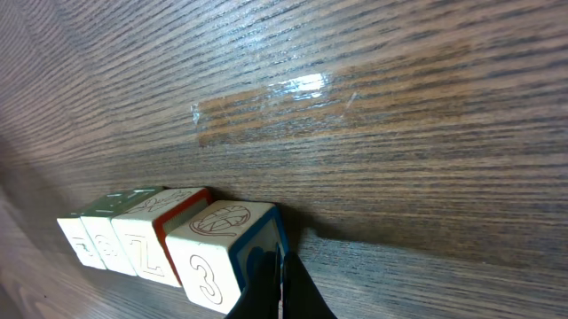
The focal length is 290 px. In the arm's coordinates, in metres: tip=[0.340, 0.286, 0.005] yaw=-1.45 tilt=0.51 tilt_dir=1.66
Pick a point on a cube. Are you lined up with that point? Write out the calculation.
Cube: pixel (217, 244)
Going straight down, the gripper lands at: (300, 239)
Gap right in the picture ≈ -0.015 m
Gap up in the picture ≈ 0.011 m
Picture right, in the arm's axes = (cos(yaw), sin(yaw)) = (cos(-1.45), sin(-1.45)) = (0.121, -0.993)
Picture up, in the arm's axes = (-sin(yaw), cos(yaw)) = (0.993, 0.121)
Move = gap right · picture right + gap up · picture up = -0.015 · (0.121, -0.993) + 0.011 · (0.993, 0.121) = (0.009, 0.016) m
New position = tip + move = (0.340, 0.286) + (0.009, 0.016) = (0.349, 0.302) m
Length of the move = √(0.009² + 0.016²) = 0.018 m
Lined up (within 0.02 m)? 0.018 < 0.02, so yes
